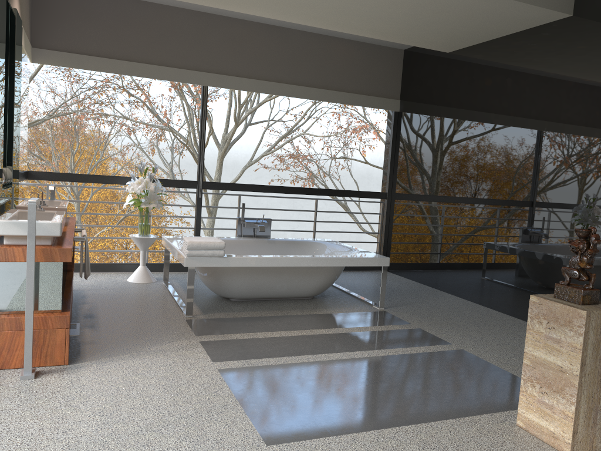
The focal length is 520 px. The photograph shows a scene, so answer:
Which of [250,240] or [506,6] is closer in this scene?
[506,6]

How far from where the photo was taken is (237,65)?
6.13 meters

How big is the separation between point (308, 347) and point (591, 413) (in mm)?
1834

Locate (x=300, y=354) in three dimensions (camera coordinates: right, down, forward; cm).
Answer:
(0, 92, 358)

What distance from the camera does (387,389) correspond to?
3088mm

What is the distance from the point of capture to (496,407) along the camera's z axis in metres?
2.93

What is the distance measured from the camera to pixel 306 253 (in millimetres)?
5816

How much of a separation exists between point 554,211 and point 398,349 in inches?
80.7

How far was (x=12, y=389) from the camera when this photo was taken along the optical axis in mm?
2743

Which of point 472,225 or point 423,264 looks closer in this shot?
point 472,225

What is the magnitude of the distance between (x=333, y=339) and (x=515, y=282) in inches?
85.1

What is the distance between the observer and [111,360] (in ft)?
10.6

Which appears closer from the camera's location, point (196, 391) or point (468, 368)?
point (196, 391)

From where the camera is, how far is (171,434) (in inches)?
93.9

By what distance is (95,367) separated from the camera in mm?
3110

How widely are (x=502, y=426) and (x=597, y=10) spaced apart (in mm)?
3552

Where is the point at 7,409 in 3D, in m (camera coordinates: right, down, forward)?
(-1.42, 0.91, 2.52)

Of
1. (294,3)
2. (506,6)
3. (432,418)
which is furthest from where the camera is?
(294,3)

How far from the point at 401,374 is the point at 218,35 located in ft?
14.5

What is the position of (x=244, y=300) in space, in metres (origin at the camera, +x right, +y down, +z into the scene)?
(-0.53, 0.76, 4.96)

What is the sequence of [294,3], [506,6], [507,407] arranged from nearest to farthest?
[507,407] → [506,6] → [294,3]

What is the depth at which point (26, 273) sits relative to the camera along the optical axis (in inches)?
112

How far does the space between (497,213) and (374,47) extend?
112 inches
